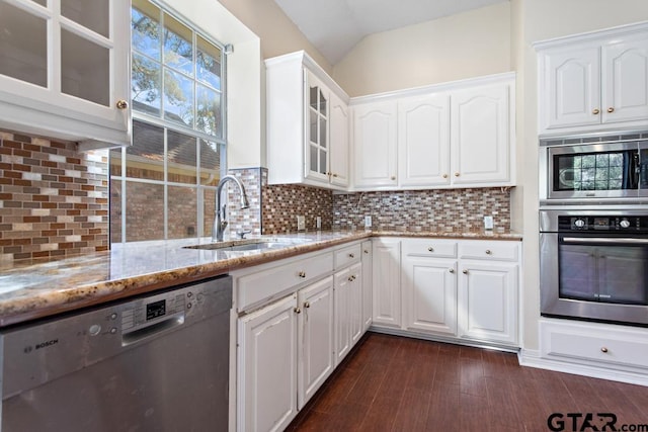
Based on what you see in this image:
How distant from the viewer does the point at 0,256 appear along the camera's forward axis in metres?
1.05

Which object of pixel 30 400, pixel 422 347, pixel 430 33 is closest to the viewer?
pixel 30 400

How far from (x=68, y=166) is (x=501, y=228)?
10.5 ft

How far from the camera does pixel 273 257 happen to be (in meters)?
1.34

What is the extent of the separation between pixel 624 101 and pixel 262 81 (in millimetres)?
2478

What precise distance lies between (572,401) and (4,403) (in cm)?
250

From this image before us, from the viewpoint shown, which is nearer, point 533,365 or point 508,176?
point 533,365

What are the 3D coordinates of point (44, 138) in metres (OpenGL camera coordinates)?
(-1.05, 0.29, -1.19)

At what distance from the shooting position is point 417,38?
10.8ft

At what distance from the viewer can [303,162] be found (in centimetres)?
236

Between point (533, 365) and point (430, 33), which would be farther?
point (430, 33)

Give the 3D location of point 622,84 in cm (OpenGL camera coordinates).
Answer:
(197, 87, -210)

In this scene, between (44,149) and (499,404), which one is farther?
(499,404)

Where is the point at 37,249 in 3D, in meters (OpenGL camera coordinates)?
(-1.04, -0.12, -1.15)

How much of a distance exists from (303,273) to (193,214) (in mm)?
953

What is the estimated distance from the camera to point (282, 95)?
2396 mm

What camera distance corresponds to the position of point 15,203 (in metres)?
1.11

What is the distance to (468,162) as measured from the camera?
9.20ft

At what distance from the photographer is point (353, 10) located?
121 inches

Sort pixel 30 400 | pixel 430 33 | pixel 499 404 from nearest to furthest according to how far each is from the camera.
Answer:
1. pixel 30 400
2. pixel 499 404
3. pixel 430 33

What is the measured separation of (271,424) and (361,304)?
1.33 meters

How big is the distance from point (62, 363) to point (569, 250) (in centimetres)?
273

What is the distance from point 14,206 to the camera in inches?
43.4
